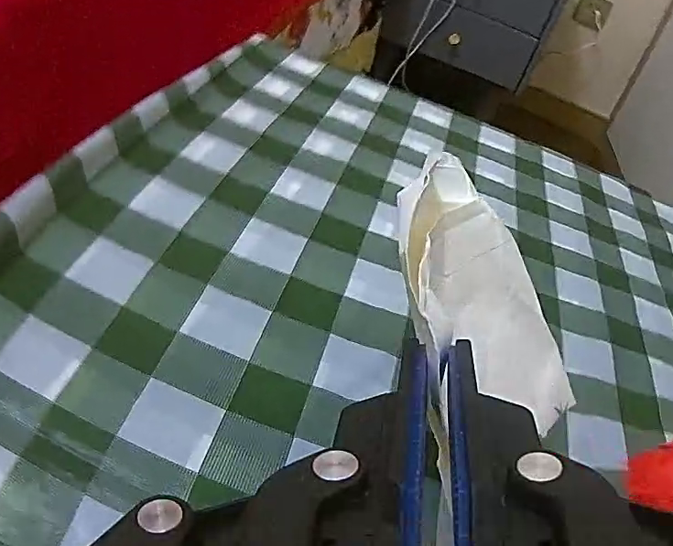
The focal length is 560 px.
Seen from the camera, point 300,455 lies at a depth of 20.6 centimetres.
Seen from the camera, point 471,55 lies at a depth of 103.8 centimetres.
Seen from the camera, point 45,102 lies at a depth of 24.0 centimetres.
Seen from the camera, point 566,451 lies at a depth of 23.4 centimetres.
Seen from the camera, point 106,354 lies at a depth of 21.4 centimetres.
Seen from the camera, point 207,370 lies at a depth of 22.4 centimetres.
